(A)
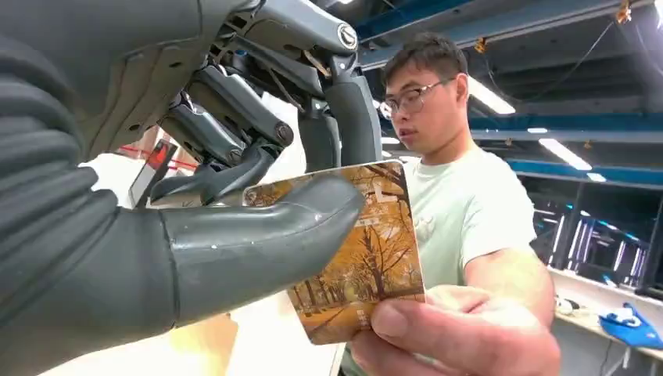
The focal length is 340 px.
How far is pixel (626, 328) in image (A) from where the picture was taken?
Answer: Around 1.69m.
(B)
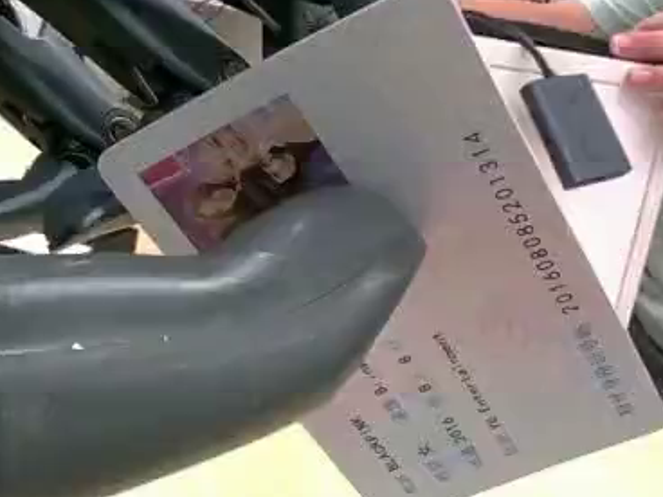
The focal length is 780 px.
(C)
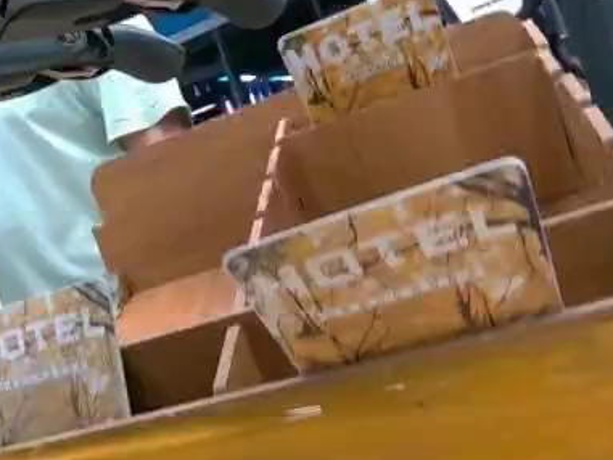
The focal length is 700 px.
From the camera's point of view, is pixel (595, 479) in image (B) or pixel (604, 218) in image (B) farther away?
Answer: Pixel (604, 218) in image (B).
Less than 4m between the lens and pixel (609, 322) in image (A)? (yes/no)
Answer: Yes.
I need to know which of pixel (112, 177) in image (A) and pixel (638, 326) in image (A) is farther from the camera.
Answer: Pixel (638, 326) in image (A).
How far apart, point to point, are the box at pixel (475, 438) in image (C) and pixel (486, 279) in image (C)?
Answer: Around 0.03m.
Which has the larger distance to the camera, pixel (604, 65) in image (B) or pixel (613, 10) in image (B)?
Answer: Pixel (613, 10) in image (B).
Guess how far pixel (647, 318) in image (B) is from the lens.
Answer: Around 0.75m.
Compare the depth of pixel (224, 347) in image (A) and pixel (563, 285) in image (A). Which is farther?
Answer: Pixel (563, 285) in image (A).
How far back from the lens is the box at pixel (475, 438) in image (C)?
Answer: Around 0.14m.
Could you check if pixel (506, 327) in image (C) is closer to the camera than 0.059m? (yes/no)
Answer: No.
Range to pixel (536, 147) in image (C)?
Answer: Around 0.25m.
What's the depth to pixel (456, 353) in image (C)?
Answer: Around 0.14m.
